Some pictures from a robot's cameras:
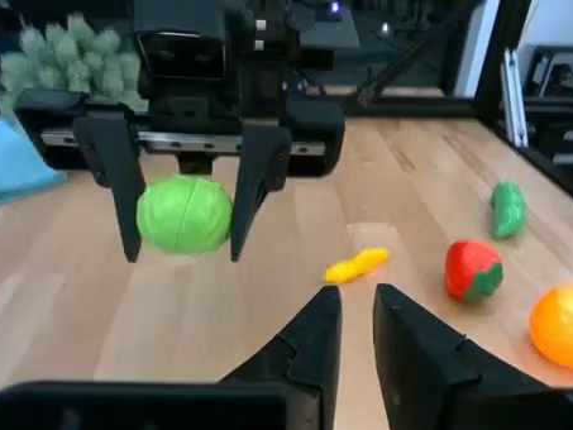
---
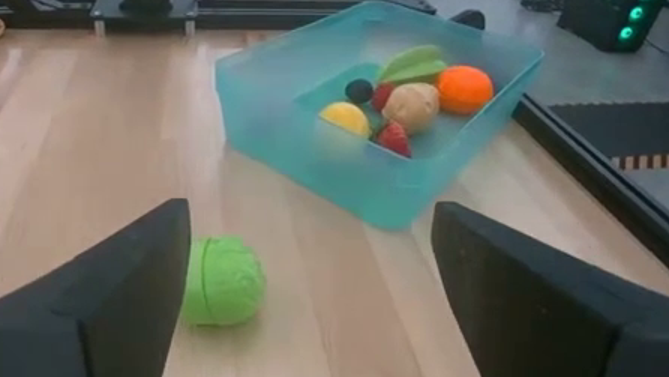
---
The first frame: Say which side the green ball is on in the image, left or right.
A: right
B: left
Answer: B
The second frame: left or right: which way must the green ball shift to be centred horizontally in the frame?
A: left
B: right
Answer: B
